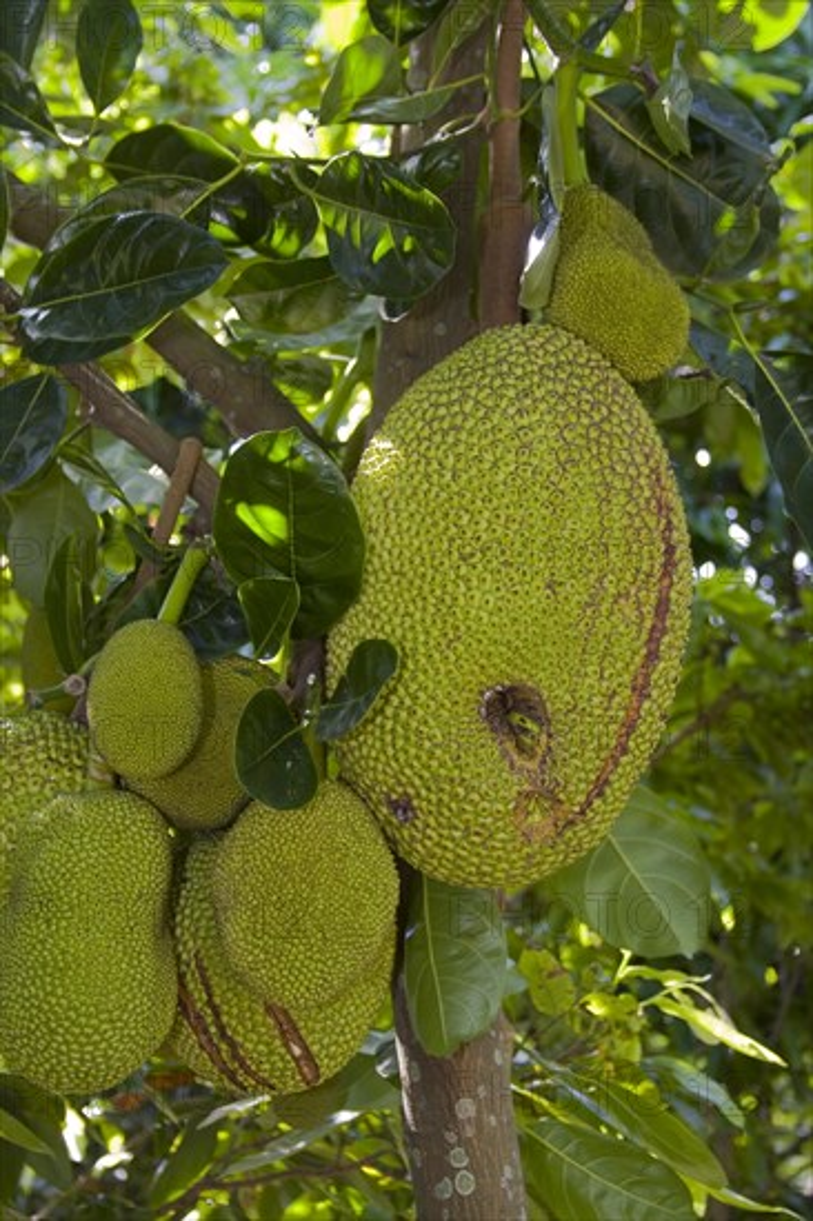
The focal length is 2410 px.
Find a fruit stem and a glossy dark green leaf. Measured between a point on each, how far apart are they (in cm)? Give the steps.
Fruit stem: at (183, 582), depth ≈ 178.1 cm
Glossy dark green leaf: at (114, 285), depth ≈ 176.9 cm
Difference in the image plane ≈ 22.4 cm
Depth difference = 178.1 - 176.9 = 1.2 cm
Distance = √(difference in the image plane² + depth difference²) = √(22.4² + 1.2²) = 22.4 cm
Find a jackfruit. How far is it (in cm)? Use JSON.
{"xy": [516, 607], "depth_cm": 161.2}
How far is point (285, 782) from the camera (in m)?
1.622
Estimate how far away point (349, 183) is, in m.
1.803
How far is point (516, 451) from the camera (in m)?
1.637
